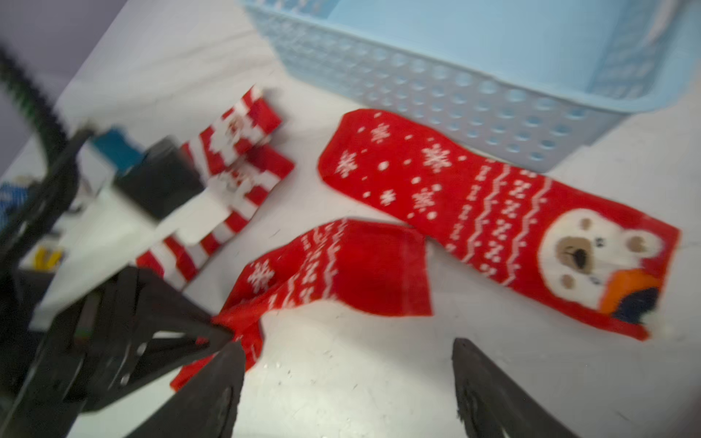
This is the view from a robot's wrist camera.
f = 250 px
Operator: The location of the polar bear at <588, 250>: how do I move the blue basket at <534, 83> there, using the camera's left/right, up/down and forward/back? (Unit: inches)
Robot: Right 2.4 inches, down 3.4 inches and forward 1.3 inches.
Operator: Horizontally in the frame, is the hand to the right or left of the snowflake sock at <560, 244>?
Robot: Left.
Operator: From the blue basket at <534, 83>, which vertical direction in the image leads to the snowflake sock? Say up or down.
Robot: Down.
